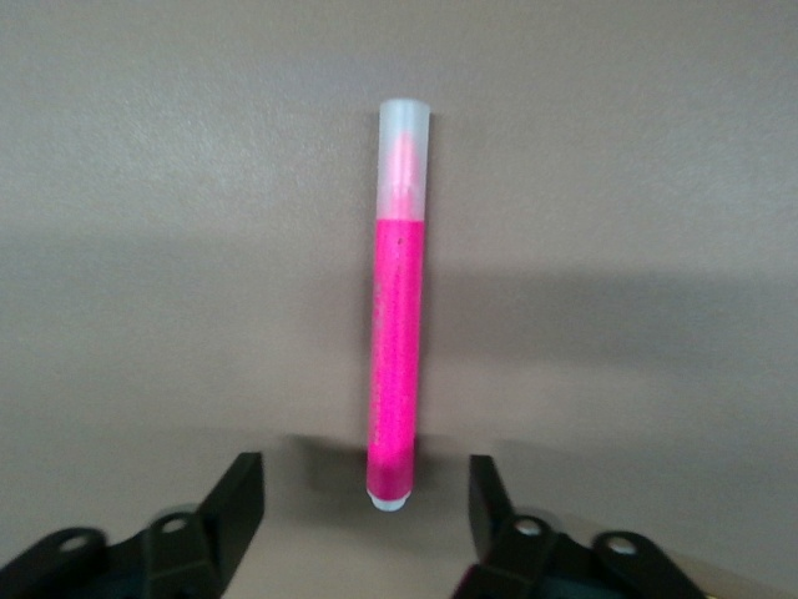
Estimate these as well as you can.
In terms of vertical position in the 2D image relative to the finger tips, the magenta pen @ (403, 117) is further up.
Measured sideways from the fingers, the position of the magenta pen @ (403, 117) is 11 millimeters to the right.
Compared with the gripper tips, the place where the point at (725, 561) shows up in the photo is lower.
